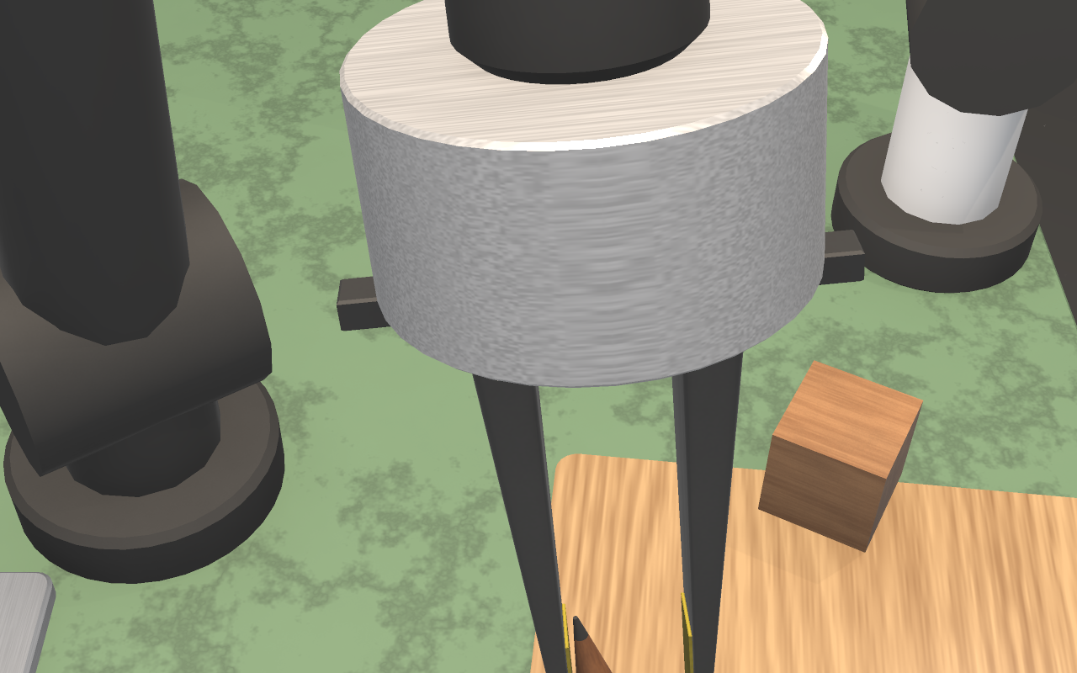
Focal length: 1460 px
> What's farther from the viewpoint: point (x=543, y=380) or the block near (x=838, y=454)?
The block near (x=838, y=454)
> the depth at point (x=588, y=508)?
0.74m
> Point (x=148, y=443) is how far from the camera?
0.67m
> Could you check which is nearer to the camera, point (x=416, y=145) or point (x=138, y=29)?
Point (x=416, y=145)
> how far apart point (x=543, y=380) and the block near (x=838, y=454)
0.50m
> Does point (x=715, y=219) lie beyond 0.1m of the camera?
Yes
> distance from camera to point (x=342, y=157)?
0.94m
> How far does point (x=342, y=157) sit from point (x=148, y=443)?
0.32m
